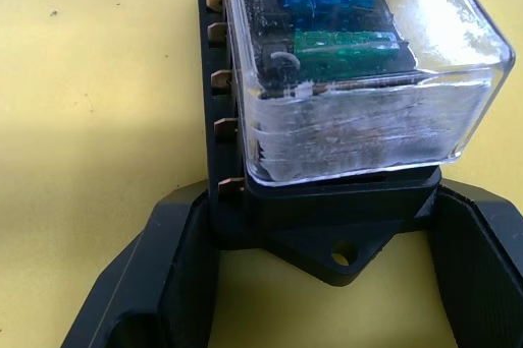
The camera depth at the green fuse at x=329, y=56 is seven centimetres.
